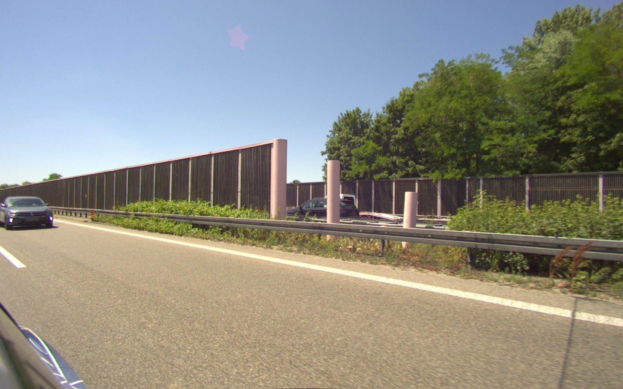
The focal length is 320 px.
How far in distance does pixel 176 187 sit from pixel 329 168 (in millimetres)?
10211

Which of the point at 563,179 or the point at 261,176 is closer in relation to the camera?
the point at 261,176

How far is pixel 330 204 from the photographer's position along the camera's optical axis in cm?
1002

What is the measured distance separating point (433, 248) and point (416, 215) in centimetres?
169

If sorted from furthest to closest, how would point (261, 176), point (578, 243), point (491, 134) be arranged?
point (491, 134) > point (261, 176) > point (578, 243)

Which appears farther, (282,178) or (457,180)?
(457,180)

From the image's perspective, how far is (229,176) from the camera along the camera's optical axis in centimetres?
1379

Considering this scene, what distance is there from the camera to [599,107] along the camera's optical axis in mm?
22486

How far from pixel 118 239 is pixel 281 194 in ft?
19.6

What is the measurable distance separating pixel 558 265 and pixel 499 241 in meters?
0.94

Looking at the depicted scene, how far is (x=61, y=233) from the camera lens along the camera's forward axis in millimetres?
14003

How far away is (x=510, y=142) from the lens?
23.5 metres

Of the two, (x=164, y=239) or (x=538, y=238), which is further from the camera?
(x=164, y=239)

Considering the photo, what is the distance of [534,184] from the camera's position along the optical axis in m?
23.0

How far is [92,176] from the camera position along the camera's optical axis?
85.0ft

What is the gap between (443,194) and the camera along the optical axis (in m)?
26.6

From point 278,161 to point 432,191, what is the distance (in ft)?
63.0

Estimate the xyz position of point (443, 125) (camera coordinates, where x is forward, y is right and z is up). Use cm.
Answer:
(2858, 1208, 579)

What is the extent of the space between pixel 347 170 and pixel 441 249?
26311mm

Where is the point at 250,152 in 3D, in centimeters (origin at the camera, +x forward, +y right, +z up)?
(1288, -224, 159)

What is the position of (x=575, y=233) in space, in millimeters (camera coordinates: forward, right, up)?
(5377, 4471, -652)

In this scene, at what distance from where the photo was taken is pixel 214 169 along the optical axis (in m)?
14.6

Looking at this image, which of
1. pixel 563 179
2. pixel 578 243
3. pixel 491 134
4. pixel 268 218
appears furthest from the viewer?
pixel 491 134
